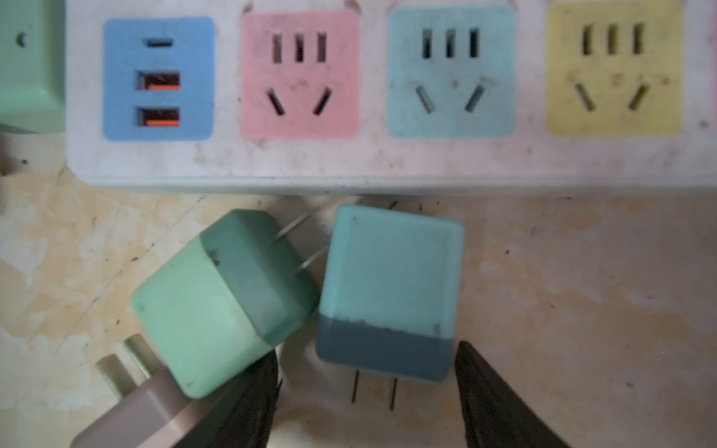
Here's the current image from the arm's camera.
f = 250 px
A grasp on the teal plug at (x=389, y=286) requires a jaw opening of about 3.9 cm.
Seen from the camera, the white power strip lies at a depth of 6.9 cm.
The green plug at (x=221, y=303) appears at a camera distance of 7.7 cm.
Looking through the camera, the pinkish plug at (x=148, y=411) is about 7.9 cm away.
